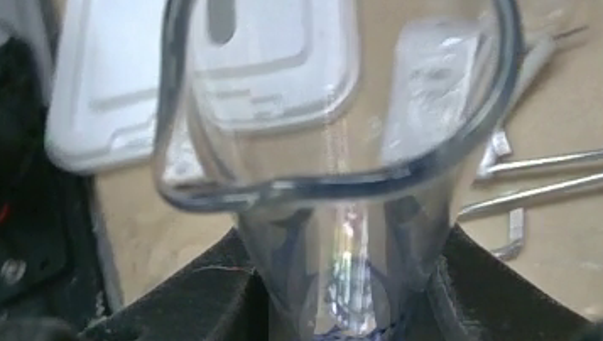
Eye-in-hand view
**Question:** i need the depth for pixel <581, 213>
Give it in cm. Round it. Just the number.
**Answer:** 36

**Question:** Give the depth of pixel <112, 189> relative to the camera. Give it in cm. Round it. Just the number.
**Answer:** 48

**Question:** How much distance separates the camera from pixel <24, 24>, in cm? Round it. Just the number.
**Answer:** 56

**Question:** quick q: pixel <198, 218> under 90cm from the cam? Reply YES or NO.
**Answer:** YES

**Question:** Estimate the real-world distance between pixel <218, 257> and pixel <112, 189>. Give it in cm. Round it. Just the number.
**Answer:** 39

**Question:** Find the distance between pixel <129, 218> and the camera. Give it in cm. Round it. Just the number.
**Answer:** 46

